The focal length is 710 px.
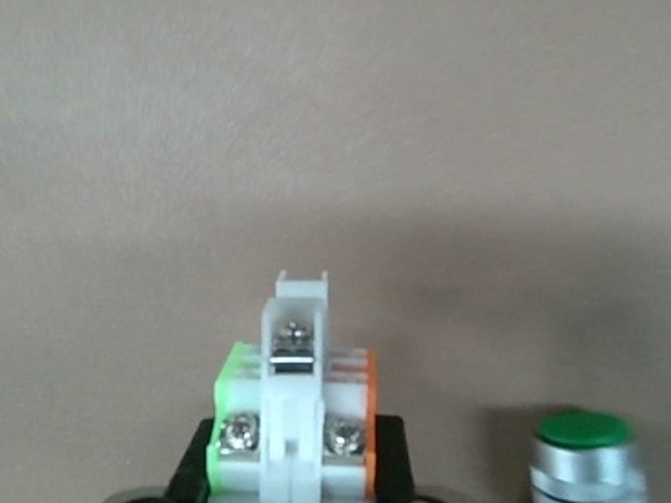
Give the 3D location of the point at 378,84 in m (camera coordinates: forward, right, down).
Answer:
(0.204, 0.013, -0.049)

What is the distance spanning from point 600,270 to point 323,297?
96 millimetres

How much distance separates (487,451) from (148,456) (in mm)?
103

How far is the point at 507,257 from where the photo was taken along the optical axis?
207 millimetres

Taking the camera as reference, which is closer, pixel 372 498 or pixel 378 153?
pixel 372 498

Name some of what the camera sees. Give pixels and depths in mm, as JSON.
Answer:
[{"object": "green cap", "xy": [584, 427], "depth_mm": 199}]

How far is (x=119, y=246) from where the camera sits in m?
0.214

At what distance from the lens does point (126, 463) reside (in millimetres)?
220

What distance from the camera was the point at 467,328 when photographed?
8.24 inches

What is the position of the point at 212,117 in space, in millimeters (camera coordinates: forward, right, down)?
(208, -36, -40)

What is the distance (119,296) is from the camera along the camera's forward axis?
21.5 centimetres

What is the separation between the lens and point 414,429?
8.40 inches

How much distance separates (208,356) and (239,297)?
0.066 feet

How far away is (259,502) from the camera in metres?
0.134

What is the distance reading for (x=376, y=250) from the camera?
0.686ft

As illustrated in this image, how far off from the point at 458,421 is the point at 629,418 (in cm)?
5.0

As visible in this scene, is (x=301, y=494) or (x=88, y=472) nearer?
(x=301, y=494)
